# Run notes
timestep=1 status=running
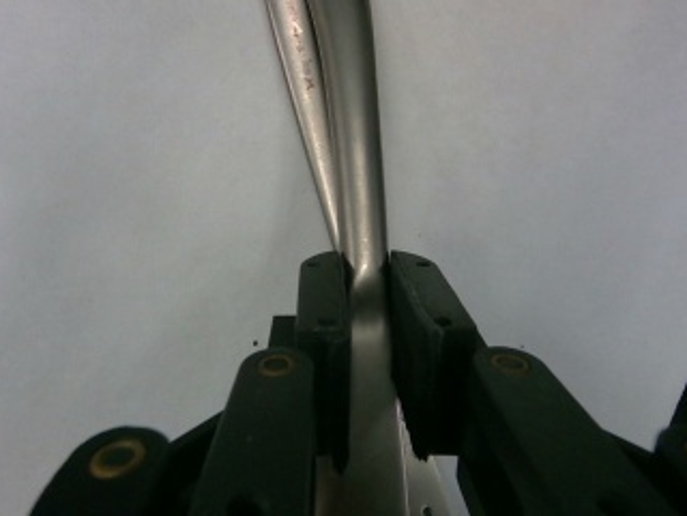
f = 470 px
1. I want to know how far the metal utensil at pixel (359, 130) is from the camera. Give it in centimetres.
That's 9.8 cm.
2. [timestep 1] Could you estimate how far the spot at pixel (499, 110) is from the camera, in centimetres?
I'd estimate 13.7 cm.
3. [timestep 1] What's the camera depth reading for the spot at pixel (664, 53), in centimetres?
It's 14.2 cm away.
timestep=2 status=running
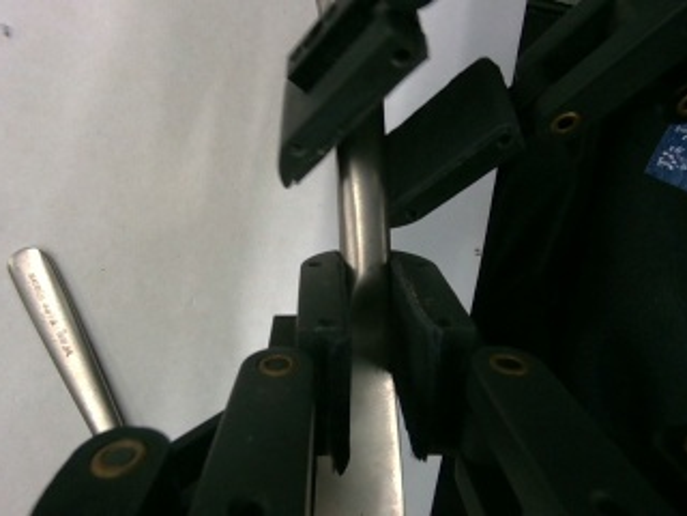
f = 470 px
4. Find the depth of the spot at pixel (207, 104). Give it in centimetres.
16.6 cm, roughly.
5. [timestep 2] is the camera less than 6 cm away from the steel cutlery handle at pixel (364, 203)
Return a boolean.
False
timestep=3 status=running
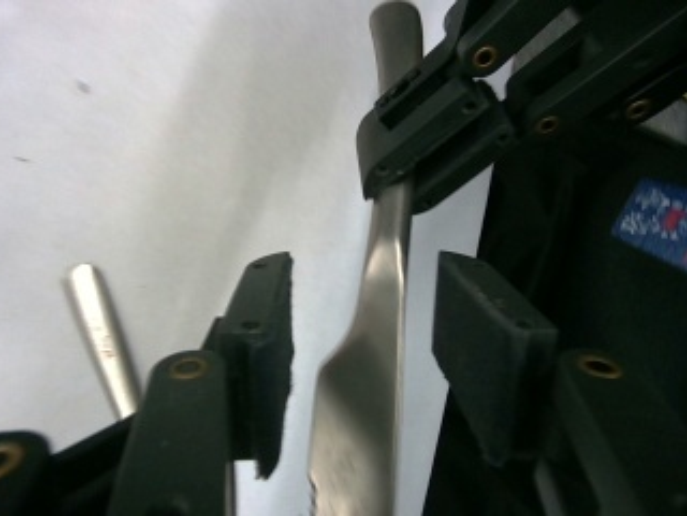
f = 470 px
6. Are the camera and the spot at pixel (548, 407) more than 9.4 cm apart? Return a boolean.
False
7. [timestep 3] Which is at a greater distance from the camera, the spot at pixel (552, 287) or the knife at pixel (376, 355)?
The spot at pixel (552, 287) sits farther back.
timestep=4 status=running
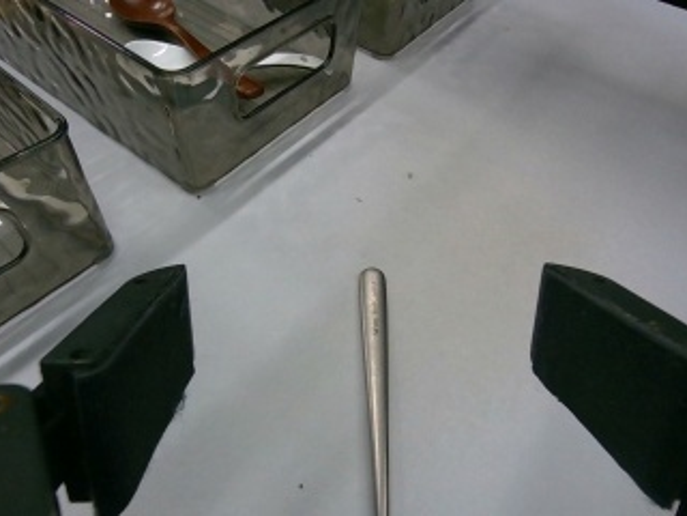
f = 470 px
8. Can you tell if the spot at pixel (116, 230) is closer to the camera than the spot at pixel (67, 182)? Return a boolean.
False
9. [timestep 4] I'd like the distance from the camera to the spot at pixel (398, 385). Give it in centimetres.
It's roughly 20.7 cm from the lens.
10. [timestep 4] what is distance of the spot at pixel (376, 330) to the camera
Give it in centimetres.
Roughly 21.9 cm from the viewpoint.
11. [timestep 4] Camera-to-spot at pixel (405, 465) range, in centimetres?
Maybe 18.8 cm.
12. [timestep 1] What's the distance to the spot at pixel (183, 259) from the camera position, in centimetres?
Close to 12.9 cm.
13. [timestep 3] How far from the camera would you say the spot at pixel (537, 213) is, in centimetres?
Approximately 27.1 cm.
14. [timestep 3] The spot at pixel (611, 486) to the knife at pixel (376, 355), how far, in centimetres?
That's roughly 6.2 cm.
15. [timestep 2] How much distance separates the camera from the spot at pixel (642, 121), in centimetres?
Around 23.0 cm.
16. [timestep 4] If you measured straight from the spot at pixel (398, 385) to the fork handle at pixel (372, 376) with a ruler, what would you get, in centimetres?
Roughly 1.2 cm.
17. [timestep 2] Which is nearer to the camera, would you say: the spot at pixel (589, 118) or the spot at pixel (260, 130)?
The spot at pixel (589, 118) is closer to the camera.
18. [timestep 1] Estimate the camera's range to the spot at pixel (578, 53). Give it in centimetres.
It's 14.0 cm away.
